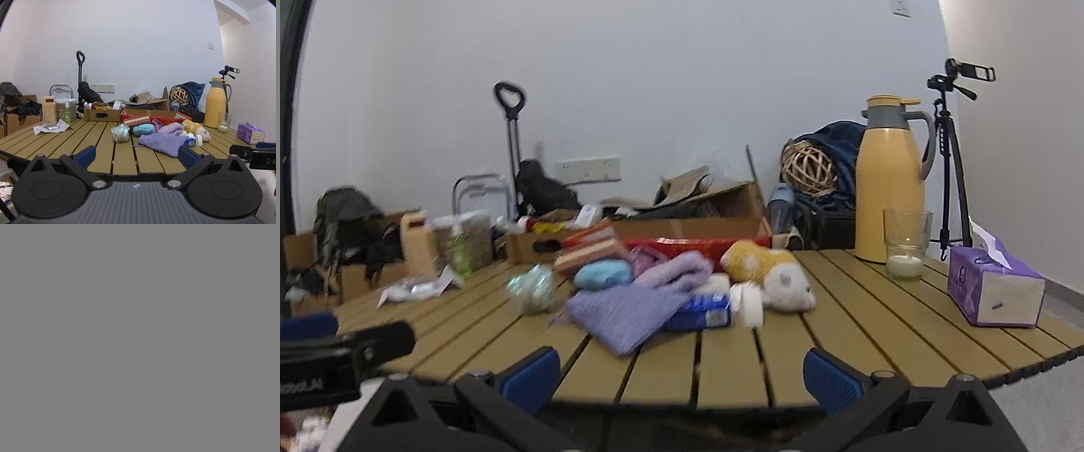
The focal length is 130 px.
Question: distance camera the purple cloth at (162, 142)
1) 0.18 m 2) 0.37 m 3) 0.26 m
Answer: 2

Question: I'd like to know the distance between the purple cloth at (162, 142) and the surface at (191, 64).
1) 4.16 m 2) 2.33 m 3) 7.44 m 4) 1.30 m
Answer: 4

Question: How far off is the surface at (109, 91) from the surface at (137, 67)?
1) 0.82 m 2) 0.39 m
Answer: 2

